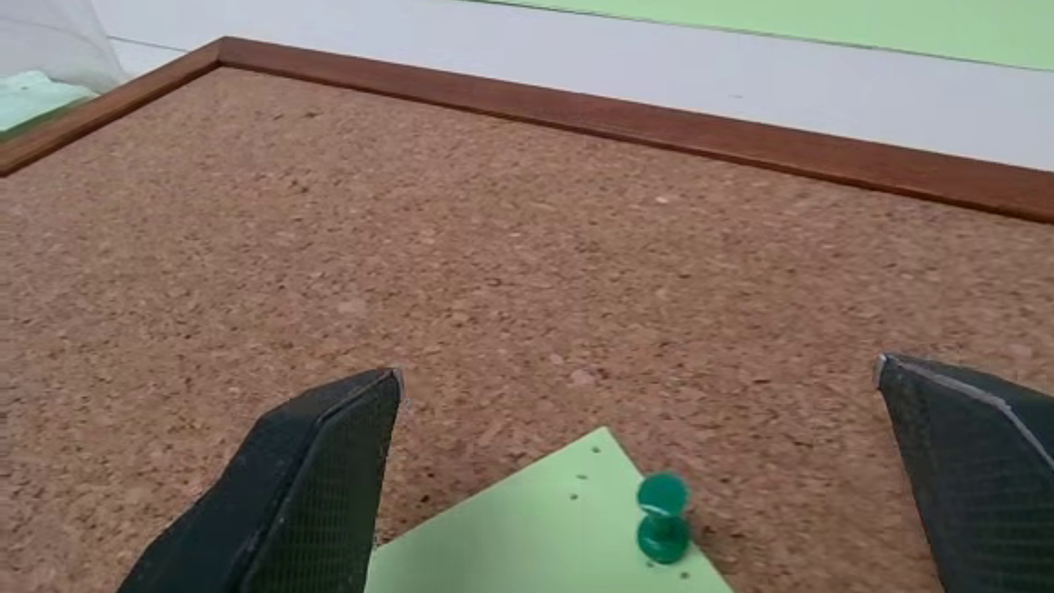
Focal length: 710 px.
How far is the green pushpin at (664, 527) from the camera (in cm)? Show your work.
Actual size ≈ 1.3 cm
Edges: (664, 473), (664, 564)
Size in pixels = 564 - 473 = 91 px
Depth = focal length * actual size / size in pixels = 710 * 1.3 / 91 = 10.1 cm
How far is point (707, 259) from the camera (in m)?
0.152
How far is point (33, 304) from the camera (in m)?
0.162
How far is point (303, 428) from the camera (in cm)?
7.4
